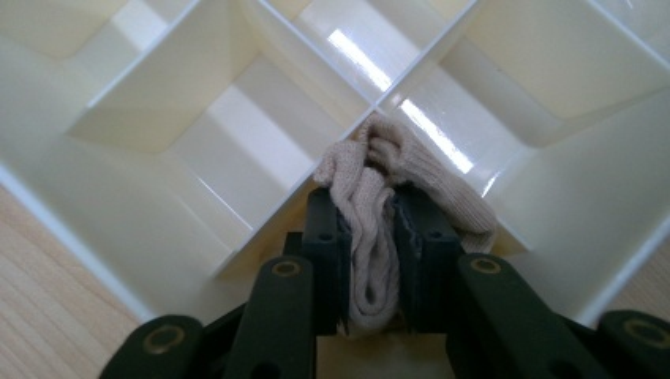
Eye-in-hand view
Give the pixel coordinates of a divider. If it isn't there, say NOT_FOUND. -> (239, 119)
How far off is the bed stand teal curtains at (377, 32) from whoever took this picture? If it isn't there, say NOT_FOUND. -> NOT_FOUND
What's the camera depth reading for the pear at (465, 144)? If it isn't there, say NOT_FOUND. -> NOT_FOUND
